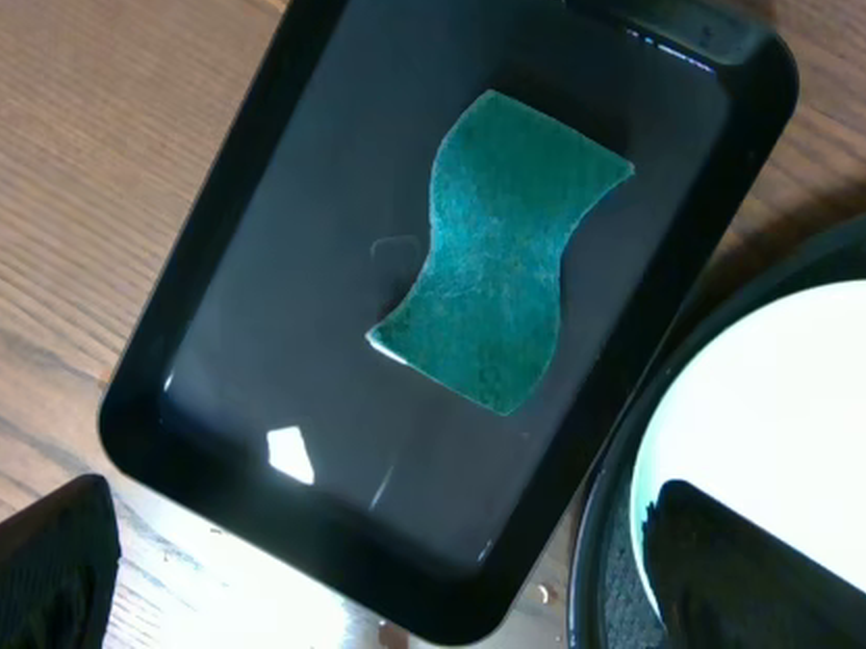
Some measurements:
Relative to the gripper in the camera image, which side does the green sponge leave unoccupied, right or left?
Left
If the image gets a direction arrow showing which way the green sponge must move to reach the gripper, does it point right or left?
Left
